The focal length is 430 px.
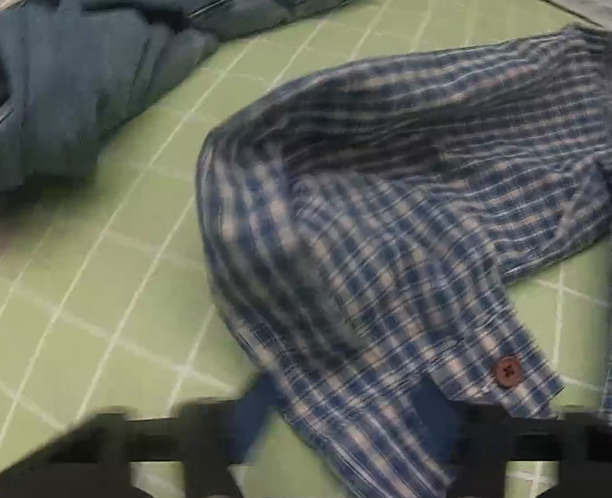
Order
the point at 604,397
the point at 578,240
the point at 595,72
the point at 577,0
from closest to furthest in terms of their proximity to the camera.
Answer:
the point at 604,397
the point at 578,240
the point at 595,72
the point at 577,0

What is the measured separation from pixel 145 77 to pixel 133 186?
71 mm

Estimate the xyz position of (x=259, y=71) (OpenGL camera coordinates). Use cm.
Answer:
(-3.4, 12.6, -28.9)

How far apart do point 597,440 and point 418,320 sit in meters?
0.107

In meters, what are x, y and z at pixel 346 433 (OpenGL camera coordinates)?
(0.015, -0.070, -0.155)

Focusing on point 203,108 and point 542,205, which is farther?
point 203,108

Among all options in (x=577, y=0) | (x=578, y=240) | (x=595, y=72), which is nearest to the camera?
(x=578, y=240)

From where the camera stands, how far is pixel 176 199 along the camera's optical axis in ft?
0.754

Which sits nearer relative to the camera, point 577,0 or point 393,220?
point 393,220

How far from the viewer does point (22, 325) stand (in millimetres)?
192

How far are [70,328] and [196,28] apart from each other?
222 millimetres

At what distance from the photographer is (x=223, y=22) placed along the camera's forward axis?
0.287 meters

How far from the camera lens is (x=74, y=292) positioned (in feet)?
0.662

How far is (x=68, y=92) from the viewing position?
0.631 ft

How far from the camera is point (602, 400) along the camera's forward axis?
15.9 centimetres

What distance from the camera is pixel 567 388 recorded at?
16.9 centimetres

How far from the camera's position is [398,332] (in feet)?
0.576

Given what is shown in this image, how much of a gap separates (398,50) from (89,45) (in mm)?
219

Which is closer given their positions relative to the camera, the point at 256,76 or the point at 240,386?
the point at 240,386

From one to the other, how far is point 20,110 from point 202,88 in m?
0.132

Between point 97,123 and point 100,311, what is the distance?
96 millimetres

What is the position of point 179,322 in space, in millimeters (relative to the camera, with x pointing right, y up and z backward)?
(-59, -33, -192)

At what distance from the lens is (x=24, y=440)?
0.524 ft
